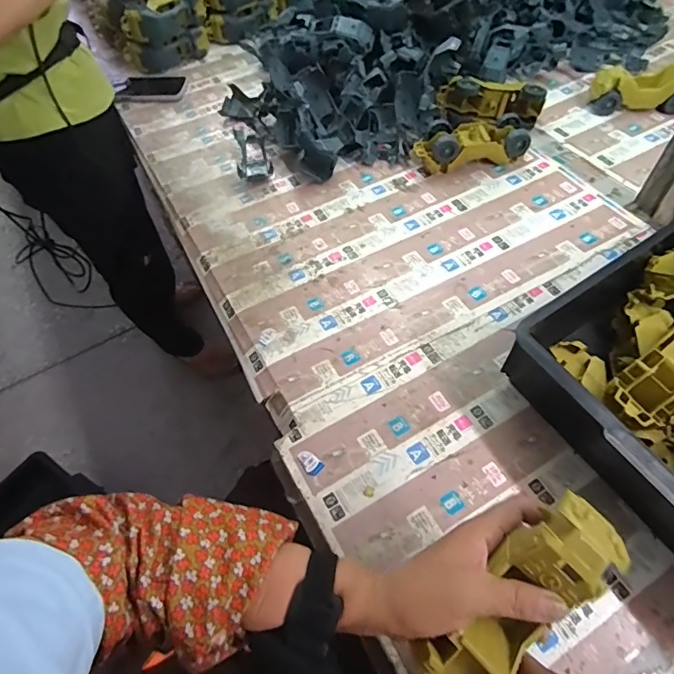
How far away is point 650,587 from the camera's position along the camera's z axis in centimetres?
42.2

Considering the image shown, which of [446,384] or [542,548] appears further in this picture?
[446,384]

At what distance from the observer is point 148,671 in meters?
0.461

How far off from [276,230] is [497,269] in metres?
0.322

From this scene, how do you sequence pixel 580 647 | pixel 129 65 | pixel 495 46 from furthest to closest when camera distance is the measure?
pixel 129 65 > pixel 495 46 > pixel 580 647

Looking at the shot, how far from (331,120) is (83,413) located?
3.525 ft

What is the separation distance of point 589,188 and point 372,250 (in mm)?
346

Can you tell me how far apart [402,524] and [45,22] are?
2.780 feet

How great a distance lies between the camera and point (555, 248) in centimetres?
63.4

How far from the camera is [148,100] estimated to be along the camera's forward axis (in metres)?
0.931

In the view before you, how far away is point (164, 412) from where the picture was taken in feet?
4.397

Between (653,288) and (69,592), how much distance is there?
1.951ft

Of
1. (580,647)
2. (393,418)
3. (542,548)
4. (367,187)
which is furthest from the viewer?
(367,187)

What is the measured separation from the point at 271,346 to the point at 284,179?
12.84 inches

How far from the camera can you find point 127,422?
1320 millimetres

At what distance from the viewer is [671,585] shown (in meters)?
0.419

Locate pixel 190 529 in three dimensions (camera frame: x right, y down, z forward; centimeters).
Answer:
(-10.9, 14.3, 34.4)

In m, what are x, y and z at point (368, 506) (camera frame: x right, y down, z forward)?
(0.032, 0.173, 0.474)

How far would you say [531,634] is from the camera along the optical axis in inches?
12.62

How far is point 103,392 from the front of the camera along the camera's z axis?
1348 mm

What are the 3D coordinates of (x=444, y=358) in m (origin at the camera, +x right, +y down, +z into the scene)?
(0.129, 0.026, 0.559)

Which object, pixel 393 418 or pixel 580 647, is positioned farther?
pixel 393 418

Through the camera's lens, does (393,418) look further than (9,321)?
No
